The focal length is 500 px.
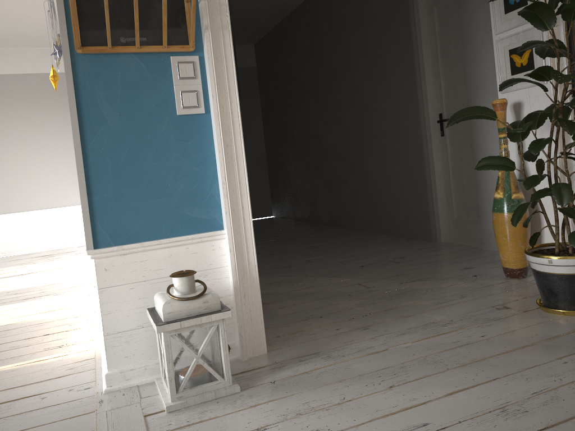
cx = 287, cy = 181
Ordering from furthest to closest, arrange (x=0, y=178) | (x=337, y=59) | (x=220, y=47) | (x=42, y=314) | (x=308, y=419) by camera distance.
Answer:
(x=0, y=178) > (x=337, y=59) > (x=42, y=314) > (x=220, y=47) > (x=308, y=419)

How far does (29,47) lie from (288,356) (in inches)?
273

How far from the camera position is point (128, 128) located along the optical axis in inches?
83.2

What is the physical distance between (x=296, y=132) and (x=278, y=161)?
3.09 ft

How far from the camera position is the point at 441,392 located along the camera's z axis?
1.75 m

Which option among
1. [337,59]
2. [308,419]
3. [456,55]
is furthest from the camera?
[337,59]

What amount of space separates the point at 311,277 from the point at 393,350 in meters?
1.58

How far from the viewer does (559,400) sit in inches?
63.4

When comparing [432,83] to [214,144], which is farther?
[432,83]

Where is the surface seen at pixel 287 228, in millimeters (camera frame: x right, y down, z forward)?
(4, 642, 6767)

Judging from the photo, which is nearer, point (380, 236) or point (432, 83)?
point (432, 83)

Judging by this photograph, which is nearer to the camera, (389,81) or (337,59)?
(389,81)

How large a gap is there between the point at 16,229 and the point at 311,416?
22.6ft

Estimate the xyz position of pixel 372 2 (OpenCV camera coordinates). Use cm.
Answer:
(87, -183, 508)

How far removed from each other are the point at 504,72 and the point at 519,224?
1.01m

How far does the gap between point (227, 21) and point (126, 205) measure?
3.07 ft

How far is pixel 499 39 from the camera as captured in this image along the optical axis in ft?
10.8

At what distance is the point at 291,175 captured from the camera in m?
7.66

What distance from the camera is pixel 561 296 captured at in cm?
237

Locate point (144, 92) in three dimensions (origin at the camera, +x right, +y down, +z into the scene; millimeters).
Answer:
(-618, -382, 2140)

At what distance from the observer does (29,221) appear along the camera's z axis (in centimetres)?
732

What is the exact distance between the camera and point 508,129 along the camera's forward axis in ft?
8.40

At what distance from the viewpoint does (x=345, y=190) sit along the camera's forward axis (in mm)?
6091
